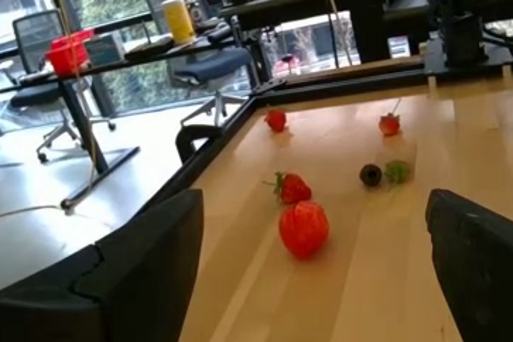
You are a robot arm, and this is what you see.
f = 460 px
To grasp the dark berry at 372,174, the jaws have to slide right.
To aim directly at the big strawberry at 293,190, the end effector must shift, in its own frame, down.
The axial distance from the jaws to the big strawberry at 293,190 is 347 mm.
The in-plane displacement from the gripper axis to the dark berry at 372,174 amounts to 94 mm right and 161 mm down.
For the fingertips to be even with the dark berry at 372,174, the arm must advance 362 mm.
